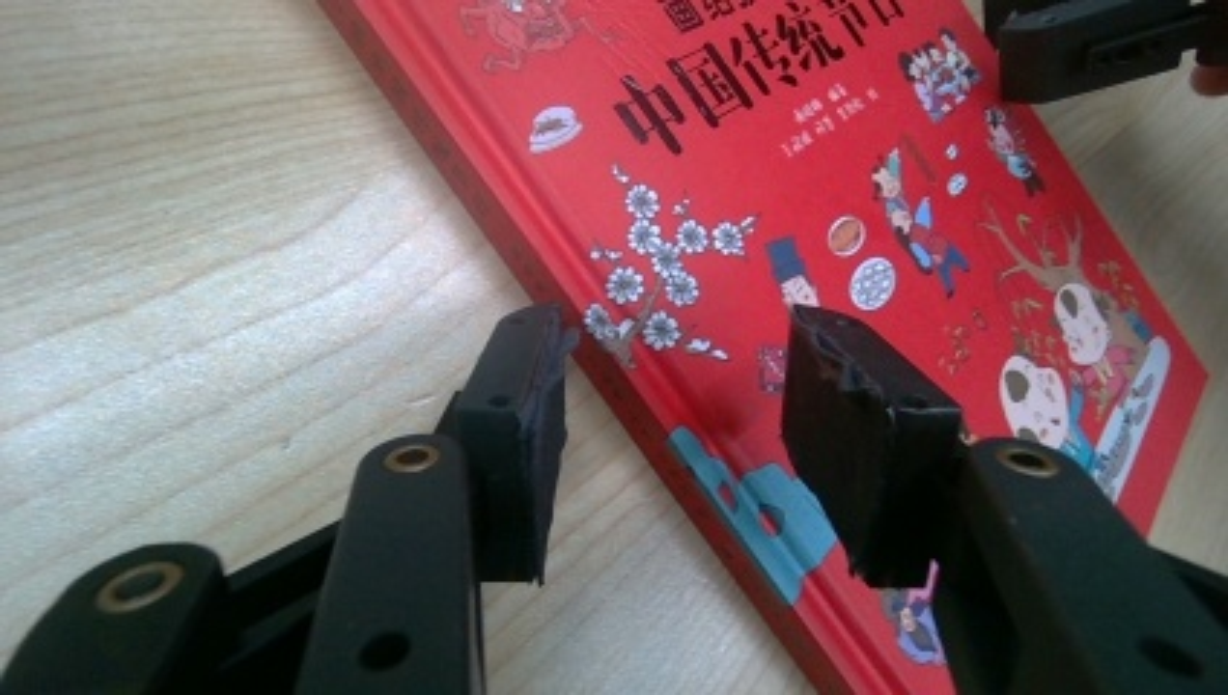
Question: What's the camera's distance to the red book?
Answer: 12.8 cm

